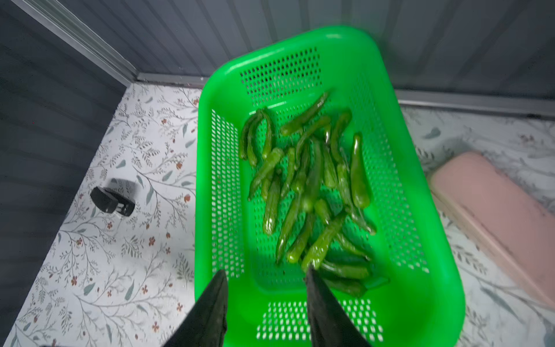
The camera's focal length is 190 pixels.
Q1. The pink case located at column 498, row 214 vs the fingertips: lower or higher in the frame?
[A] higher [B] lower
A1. A

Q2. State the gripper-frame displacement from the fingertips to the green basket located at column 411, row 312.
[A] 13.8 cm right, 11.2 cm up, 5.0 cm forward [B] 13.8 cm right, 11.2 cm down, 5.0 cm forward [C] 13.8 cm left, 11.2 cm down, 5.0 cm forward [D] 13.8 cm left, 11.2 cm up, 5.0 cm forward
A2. B

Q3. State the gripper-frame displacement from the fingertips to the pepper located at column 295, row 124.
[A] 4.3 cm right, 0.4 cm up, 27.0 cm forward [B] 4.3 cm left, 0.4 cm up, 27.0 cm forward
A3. A

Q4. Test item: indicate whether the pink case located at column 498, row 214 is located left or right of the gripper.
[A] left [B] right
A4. B

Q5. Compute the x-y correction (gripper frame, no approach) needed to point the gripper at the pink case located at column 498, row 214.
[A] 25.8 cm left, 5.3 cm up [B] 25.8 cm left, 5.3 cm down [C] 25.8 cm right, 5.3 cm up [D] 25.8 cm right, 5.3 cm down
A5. D

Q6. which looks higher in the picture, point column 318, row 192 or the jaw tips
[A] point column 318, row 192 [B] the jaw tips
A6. A

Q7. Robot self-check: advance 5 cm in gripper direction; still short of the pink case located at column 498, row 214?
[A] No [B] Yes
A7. B

